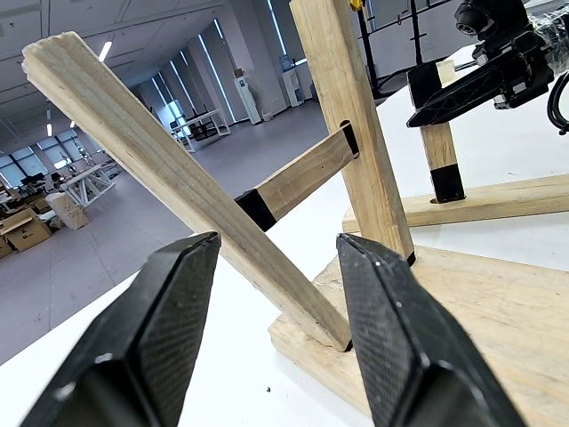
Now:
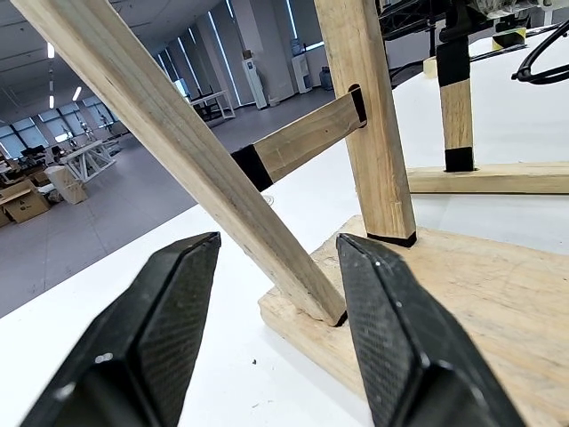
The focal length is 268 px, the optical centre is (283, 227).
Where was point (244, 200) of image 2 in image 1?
[252, 243]
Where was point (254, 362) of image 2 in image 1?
[268, 390]
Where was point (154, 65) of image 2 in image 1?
[167, 135]
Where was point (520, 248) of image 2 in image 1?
[514, 264]
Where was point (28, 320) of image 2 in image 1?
[42, 357]
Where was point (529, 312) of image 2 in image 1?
[525, 329]
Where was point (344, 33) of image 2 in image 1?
[332, 75]
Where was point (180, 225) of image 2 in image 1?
hidden
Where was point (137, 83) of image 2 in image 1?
[153, 153]
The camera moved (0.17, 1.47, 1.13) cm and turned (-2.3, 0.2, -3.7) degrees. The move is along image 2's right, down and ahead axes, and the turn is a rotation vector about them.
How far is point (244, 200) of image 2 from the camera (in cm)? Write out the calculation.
Match in image 1: (252, 243)
Lens distortion: small
With the camera's turn undone = (252, 243) rotated by (2.3, -0.2, 3.7) degrees = (250, 230)
Shift in y = 230 - 200 = 30 px
Pixels from centre = 230 - 227 = 3 px
Depth = (focal length * move down - pixels from centre * move ahead) / shift = (268 * 1.47 - 3 * 1.13) / 30 = (393.96 - 3.39) / 30 = 390.57 / 30 = 13.0 cm
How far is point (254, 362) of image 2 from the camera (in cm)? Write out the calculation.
Match in image 1: (268, 390)
Lens distortion: small
With the camera's turn undone = (268, 390) rotated by (2.3, -0.2, 3.7) degrees = (258, 374)
Shift in y = 374 - 362 = 12 px
Pixels from centre = 374 - 227 = 147 px
Depth = (focal length * move down - pixels from centre * move ahead) / shift = (268 * 1.47 - 147 * 1.13) / 12 = (393.96 - 166.11) / 12 = 227.85 / 12 = 19.0 cm
